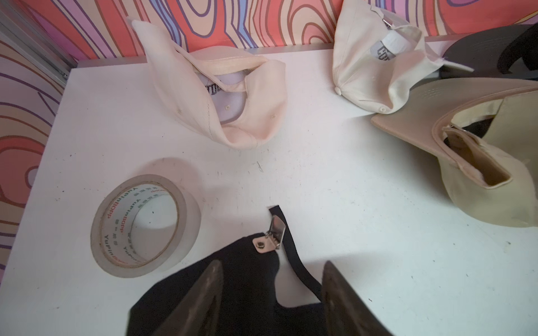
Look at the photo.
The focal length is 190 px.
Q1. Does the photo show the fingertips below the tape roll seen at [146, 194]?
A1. Yes.

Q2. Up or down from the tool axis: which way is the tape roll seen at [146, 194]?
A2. Go down.

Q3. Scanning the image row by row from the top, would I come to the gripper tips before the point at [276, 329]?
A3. Yes.

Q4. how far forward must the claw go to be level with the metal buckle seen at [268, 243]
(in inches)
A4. About 4.1 in, forward only.

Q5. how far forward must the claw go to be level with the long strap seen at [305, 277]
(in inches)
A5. About 3.1 in, forward only.

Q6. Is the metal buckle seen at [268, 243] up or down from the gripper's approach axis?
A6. The gripper should go down.

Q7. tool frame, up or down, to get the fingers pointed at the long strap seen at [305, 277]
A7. It's down.

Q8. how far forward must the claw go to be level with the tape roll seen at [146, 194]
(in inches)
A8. About 5.0 in, forward only.

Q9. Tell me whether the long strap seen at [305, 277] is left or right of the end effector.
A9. Right, I think.

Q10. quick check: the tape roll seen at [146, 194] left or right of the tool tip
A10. left

